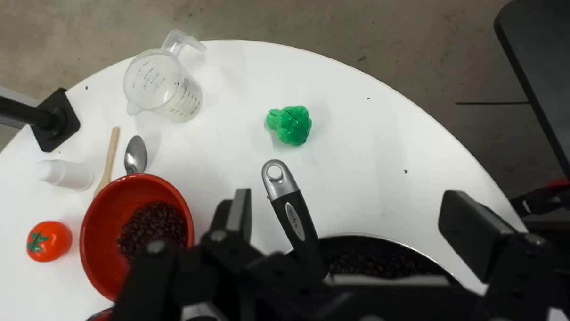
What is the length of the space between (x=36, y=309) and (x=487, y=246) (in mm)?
637

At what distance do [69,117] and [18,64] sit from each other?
147.3 cm

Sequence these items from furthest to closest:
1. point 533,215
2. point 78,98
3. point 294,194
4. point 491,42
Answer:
1. point 491,42
2. point 78,98
3. point 533,215
4. point 294,194

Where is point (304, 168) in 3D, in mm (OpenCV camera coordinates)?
(26, 12, 474)

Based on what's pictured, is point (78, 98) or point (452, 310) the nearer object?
point (452, 310)

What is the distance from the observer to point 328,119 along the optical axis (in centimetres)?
47.8

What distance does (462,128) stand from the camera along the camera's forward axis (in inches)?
48.42

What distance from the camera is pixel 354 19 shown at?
136.8cm

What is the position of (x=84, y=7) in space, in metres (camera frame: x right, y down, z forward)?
(-0.944, -0.722, 1.618)

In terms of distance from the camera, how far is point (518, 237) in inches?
4.73

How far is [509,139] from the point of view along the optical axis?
1192 millimetres

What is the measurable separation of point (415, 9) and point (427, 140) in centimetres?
109.2

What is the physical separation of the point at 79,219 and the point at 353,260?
1.375 ft

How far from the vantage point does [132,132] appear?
0.543m

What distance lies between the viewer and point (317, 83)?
1.606 ft

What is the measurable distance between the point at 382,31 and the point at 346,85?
3.254 ft

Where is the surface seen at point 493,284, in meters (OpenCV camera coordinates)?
(0.054, 0.032, 0.090)

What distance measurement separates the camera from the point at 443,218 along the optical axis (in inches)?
6.27

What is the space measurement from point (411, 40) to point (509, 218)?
106.5 centimetres

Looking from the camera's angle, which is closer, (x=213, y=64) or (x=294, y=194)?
(x=294, y=194)

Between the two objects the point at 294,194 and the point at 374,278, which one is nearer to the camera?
the point at 294,194

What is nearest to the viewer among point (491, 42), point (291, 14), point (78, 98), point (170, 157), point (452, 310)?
point (452, 310)

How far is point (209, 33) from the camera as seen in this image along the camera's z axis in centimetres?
146.5
